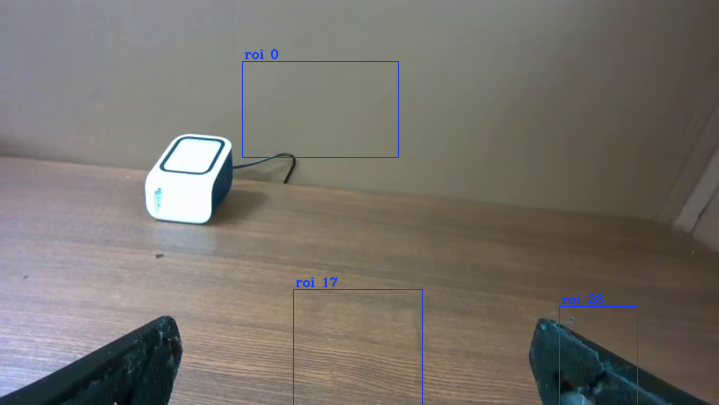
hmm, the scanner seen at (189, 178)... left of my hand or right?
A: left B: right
A

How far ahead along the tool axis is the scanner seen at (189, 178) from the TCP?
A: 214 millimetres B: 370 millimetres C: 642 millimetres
B

